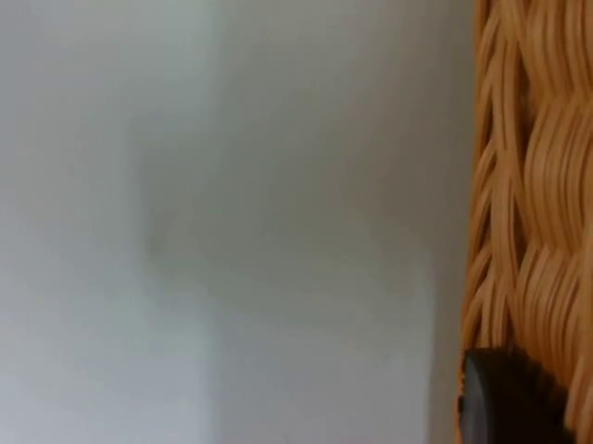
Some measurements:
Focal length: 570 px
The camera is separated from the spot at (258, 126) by 14.0 centimeters.
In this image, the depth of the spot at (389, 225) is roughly 15.8 centimeters.
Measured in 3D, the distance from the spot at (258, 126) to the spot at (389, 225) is 4.6 centimeters.
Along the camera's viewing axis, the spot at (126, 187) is 13.4 centimeters out.
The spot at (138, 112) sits 13.1 centimeters from the camera.
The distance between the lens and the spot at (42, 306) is 13.5 centimeters.
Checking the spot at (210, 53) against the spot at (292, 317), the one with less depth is the spot at (210, 53).
